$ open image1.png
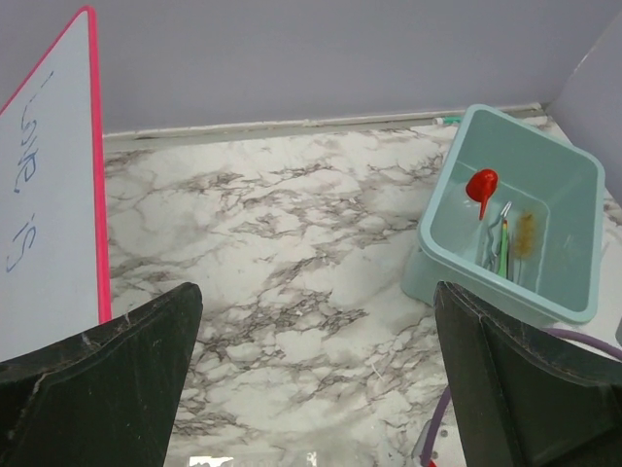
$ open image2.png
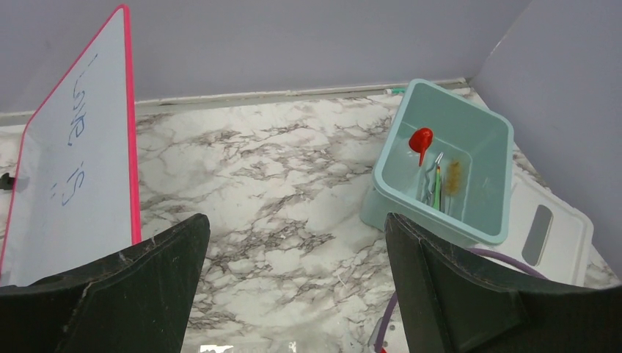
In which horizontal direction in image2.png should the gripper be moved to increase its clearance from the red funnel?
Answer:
left
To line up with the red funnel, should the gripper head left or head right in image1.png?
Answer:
right
